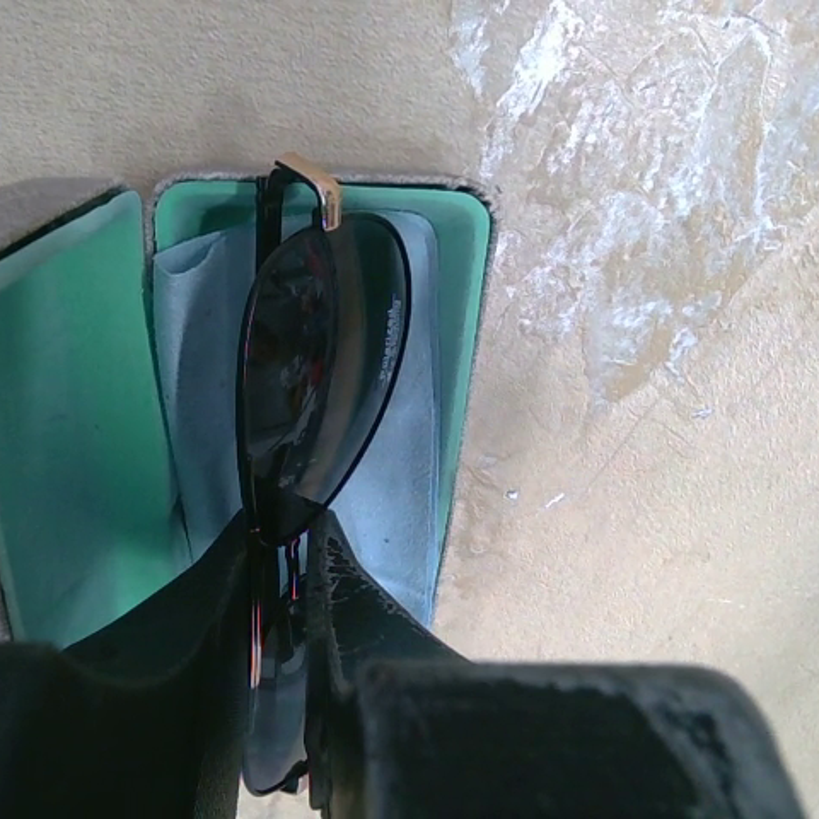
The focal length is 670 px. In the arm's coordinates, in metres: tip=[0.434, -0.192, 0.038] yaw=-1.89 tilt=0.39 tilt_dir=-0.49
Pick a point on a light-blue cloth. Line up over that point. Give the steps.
Light-blue cloth: pixel (400, 493)
Going straight down, the gripper lands at: (287, 527)
Gap right in the image ≈ 0.027 m
Gap up in the image ≈ 0.002 m
Image right, in the arm's axes = (cos(yaw), sin(yaw)) = (cos(-1.89), sin(-1.89)) = (-0.314, -0.949)
Image up, in the arm's axes = (-sin(yaw), cos(yaw)) = (0.949, -0.314)
Move = gap right × image right + gap up × image up = 0.027 × (-0.314, -0.949) + 0.002 × (0.949, -0.314) = (-0.007, -0.026) m
Goal = tip + move = (0.434, -0.192) + (-0.007, -0.026) = (0.427, -0.218) m
Length of the move = √((-0.007)² + (-0.026)²) = 0.027 m
Lined up to begin with (within 0.02 m)? 0.027 ≥ 0.02, so no
